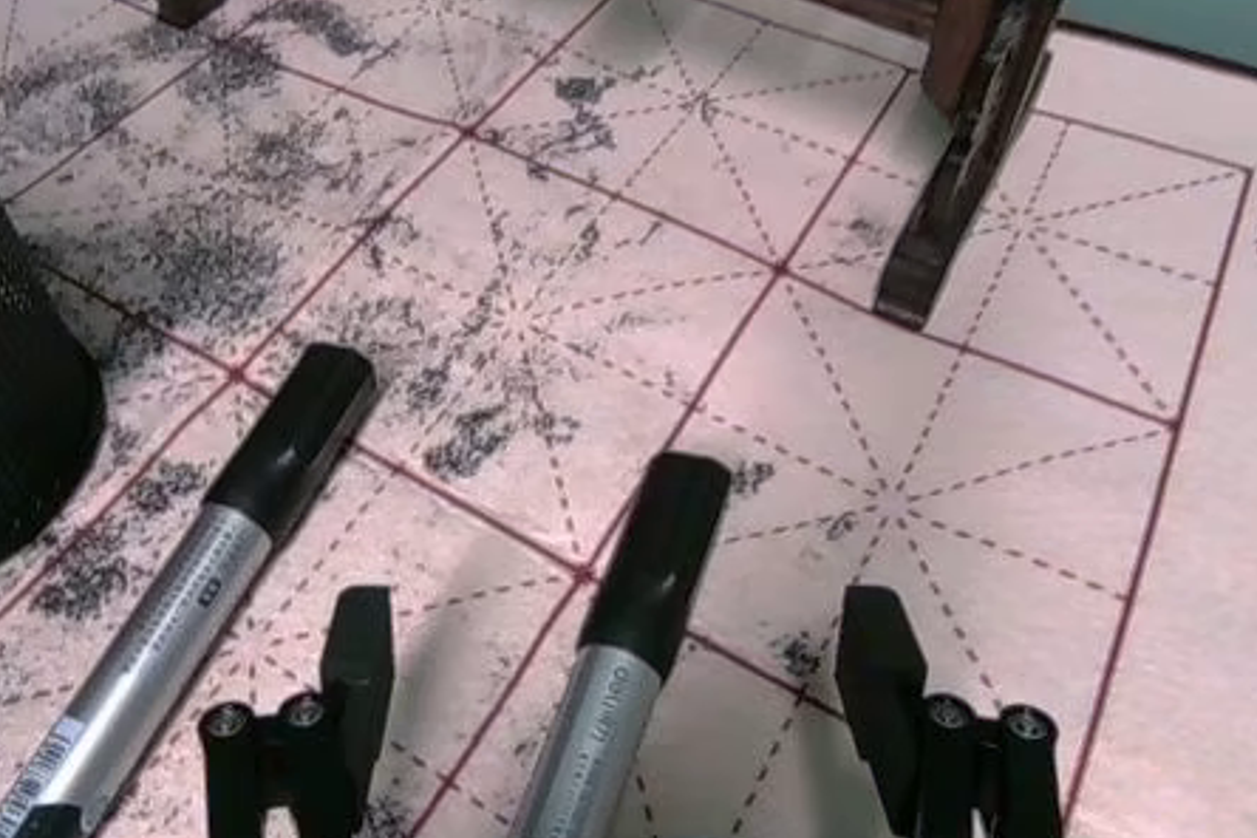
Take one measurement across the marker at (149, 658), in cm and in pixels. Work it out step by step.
Real size ≈ 1.6 cm
Edge pixels: (116, 637), (187, 683)
Size in pixels = √((187 - 116)² + (683 - 637)²) = 85 px
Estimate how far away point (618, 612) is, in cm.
21.2
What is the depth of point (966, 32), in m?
0.262
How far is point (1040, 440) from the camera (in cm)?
25.3
